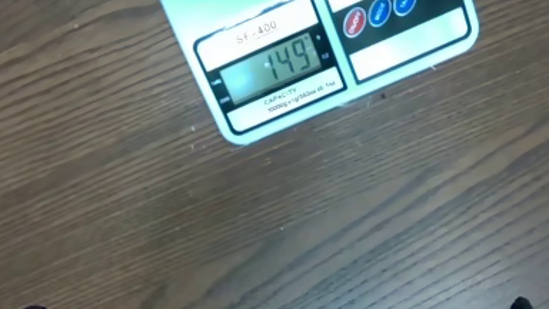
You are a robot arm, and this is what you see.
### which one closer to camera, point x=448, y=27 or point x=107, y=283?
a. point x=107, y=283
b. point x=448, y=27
b

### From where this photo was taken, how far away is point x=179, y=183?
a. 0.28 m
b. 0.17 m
a

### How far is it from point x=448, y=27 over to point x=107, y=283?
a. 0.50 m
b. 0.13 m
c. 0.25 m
c

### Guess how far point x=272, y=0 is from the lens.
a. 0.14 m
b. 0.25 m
b

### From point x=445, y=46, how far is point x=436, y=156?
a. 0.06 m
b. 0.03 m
a

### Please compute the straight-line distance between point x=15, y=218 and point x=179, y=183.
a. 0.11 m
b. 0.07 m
a

